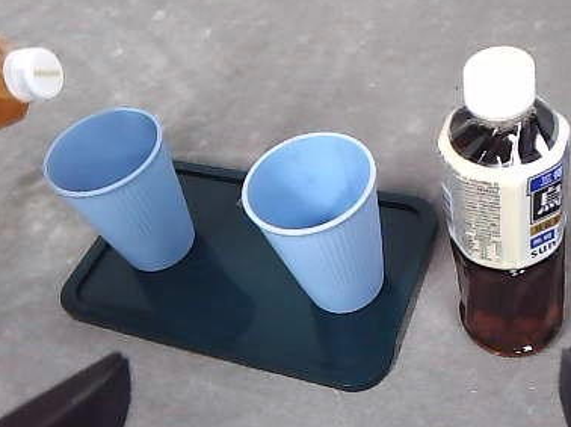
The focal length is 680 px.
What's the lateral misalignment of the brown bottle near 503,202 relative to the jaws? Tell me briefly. Taken left-right from the claw, the brown bottle near 503,202 is located 2.9in to the right.
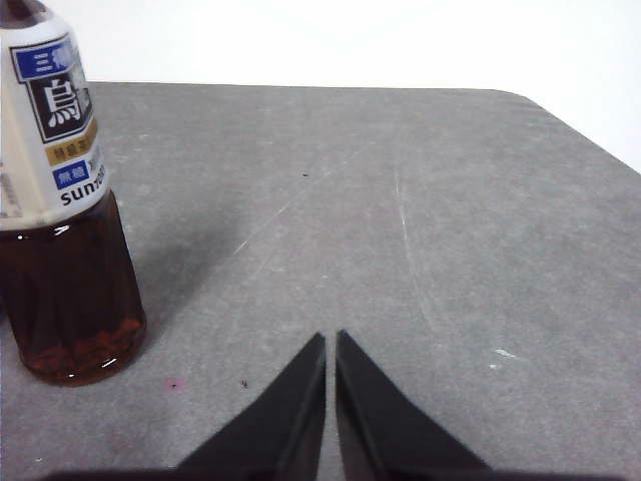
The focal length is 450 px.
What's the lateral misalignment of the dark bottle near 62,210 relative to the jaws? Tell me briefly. Taken left-right from the claw, the dark bottle near 62,210 is located 4.0in to the left.
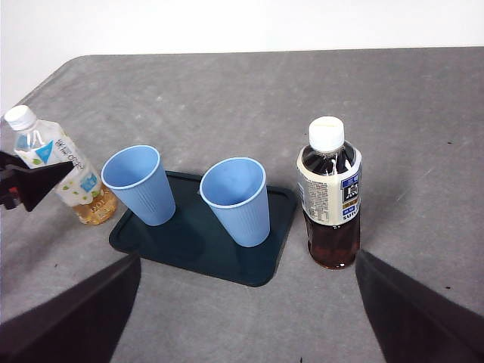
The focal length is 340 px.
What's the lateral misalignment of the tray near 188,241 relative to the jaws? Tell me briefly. Taken left-right from the claw, the tray near 188,241 is located 3.4in to the left.
